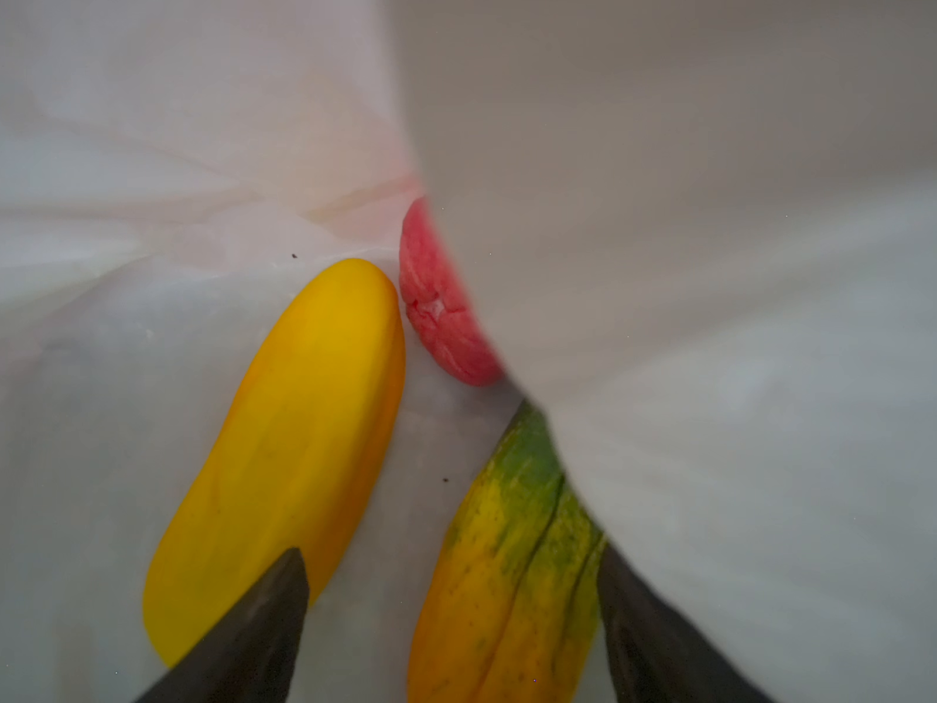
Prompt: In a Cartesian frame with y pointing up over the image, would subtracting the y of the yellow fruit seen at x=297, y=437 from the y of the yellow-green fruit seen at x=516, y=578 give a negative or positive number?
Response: Negative.

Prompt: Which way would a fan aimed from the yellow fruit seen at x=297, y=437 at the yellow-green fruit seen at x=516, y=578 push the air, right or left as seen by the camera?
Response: Right.

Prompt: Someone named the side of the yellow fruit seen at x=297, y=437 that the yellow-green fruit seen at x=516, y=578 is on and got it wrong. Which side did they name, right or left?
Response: Left.

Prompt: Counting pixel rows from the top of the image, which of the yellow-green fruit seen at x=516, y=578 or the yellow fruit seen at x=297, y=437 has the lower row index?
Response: The yellow fruit.

